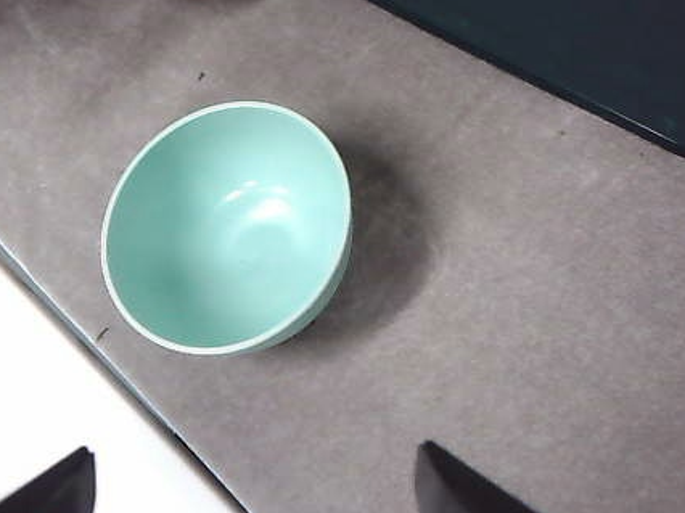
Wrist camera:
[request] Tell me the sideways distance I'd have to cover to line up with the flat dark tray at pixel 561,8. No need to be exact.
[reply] 146 millimetres to the right.
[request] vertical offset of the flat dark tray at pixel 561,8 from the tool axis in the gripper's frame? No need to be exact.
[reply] 73 millimetres up.
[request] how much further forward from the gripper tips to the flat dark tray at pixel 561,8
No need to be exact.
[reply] 267 millimetres.
